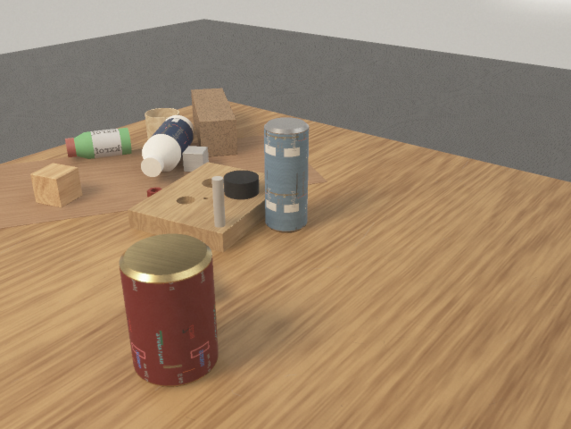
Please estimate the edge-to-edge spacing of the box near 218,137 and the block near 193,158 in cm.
3

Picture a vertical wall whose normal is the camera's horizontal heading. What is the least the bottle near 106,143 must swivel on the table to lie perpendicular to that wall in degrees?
69

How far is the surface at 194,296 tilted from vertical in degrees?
0

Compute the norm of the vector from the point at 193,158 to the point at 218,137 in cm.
8

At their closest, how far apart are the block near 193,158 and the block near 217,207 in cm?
2

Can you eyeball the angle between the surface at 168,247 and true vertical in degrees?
90

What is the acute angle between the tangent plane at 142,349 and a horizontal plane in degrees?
90

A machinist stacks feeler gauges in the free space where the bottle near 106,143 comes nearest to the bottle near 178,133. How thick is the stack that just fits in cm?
4

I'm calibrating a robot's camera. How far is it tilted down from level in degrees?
27

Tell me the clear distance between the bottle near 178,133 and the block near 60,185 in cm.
9

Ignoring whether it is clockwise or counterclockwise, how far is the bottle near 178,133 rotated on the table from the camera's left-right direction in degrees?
85

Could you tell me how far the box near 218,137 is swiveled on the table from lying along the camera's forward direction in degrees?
12

